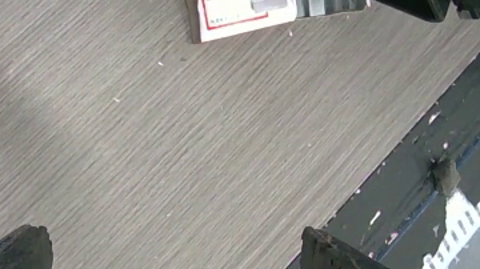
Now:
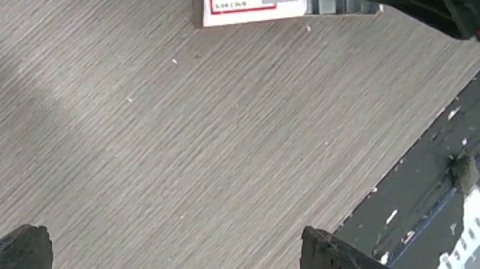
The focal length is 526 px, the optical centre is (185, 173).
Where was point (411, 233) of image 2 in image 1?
[394, 235]
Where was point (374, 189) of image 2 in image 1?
[356, 191]
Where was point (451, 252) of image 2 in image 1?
[434, 253]
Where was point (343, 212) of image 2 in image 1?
[327, 213]
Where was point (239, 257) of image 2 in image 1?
[225, 256]
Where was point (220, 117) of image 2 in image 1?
[205, 119]
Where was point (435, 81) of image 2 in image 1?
[415, 86]
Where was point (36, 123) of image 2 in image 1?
[26, 121]
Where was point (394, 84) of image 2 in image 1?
[374, 88]
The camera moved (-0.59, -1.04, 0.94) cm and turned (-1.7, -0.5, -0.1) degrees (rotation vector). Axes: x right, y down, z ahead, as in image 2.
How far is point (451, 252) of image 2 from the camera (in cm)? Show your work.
Same point in image 1: (434, 253)
Lens distortion: small
Corrected for the turn = (434, 253) rotated by (1.7, 0.5, 0.1) degrees = (438, 238)
Shift in y = 238 - 252 = -14 px
Pixels from centre = 238 - 173 = 65 px
Depth = (focal length * move down - pixels from centre * move ahead) / shift = (526 * (-1.04) - 65 * 0.94) / (-14) = (-547.04 - 61.1) / (-14) = -608.14 / (-14) = 43.4 cm
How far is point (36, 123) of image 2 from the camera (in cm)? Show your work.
Same point in image 1: (26, 121)
Lens distortion: small
Corrected for the turn = (26, 121) rotated by (1.7, 0.5, 0.1) degrees = (31, 105)
Shift in y = 105 - 123 = -18 px
Pixels from centre = 105 - 173 = -68 px
Depth = (focal length * move down - pixels from centre * move ahead) / shift = (526 * (-1.04) - (-68) * 0.94) / (-18) = (-547.04 - (-63.92)) / (-18) = -483.12 / (-18) = 26.8 cm
